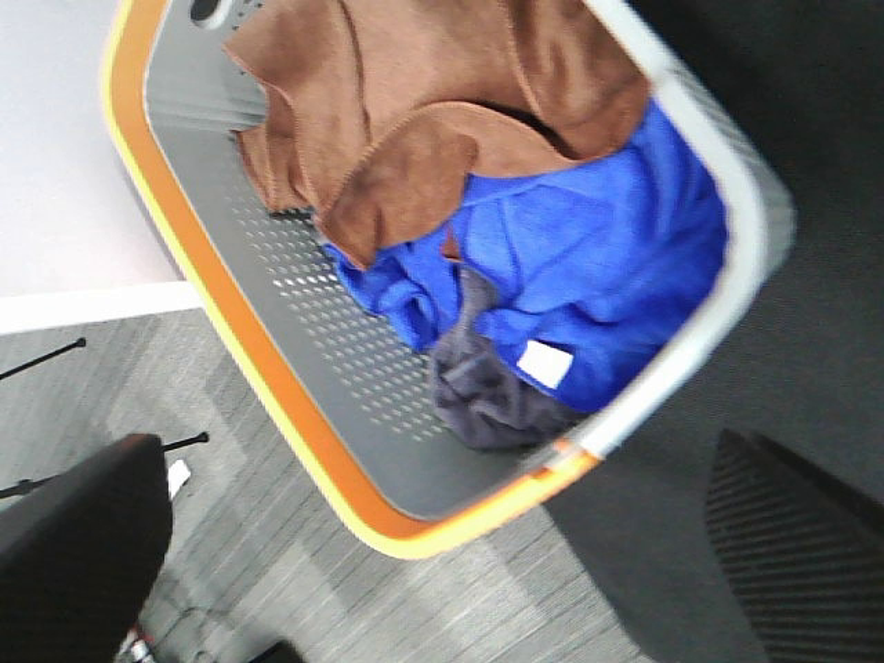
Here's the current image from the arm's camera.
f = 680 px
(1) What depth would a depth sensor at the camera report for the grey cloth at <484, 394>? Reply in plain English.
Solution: The grey cloth at <484, 394> sits 0.436 m from the camera.
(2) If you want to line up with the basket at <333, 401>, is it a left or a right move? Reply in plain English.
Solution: For alignment with the basket, the direction of travel is left.
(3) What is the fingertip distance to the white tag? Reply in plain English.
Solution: From the end effector fingertips to the white tag it is 0.292 m.
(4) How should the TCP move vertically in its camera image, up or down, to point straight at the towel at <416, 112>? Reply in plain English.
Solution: To face the towel head-on, the arm should shift in its camera frame up.
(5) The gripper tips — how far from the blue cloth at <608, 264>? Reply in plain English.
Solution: The gap between the jaw tips and the blue cloth at <608, 264> is about 0.276 m.
